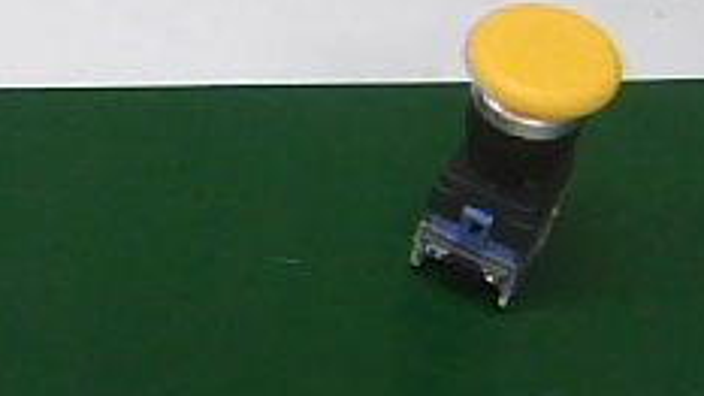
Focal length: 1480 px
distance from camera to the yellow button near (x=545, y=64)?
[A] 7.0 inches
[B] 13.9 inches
[B]
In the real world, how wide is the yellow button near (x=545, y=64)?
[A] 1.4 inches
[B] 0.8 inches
[A]
